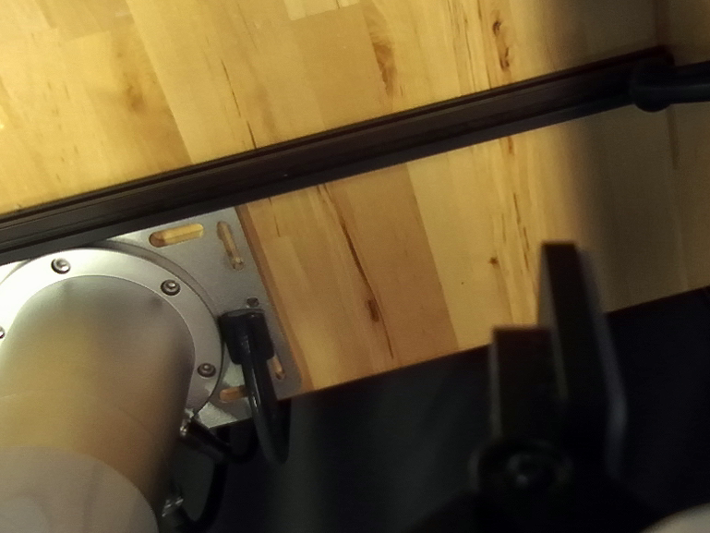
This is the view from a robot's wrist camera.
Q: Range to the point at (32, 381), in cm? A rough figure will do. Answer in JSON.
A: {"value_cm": 44}
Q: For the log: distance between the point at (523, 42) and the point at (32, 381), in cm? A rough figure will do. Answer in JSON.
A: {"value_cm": 28}
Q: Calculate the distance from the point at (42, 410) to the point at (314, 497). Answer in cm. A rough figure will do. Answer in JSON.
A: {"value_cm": 41}
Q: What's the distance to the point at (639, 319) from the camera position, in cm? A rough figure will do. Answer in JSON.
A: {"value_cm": 88}
